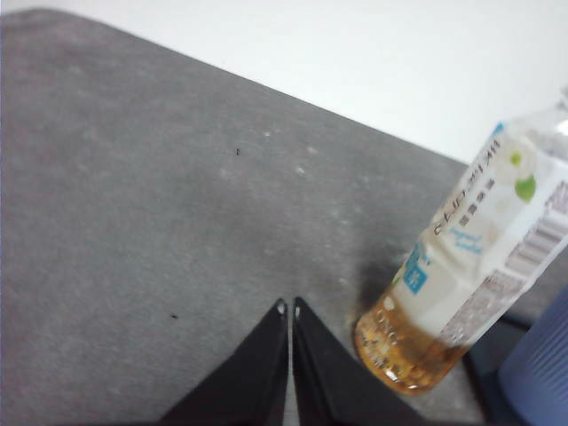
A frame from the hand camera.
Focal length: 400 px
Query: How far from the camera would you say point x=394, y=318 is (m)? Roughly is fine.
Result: 0.25 m
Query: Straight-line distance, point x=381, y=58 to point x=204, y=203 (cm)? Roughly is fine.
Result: 43 cm
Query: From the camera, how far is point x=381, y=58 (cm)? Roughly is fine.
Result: 64 cm
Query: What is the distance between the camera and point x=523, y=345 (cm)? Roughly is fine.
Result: 29 cm
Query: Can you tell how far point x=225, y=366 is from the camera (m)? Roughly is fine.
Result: 0.08 m
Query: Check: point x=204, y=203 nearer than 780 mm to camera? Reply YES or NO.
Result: YES
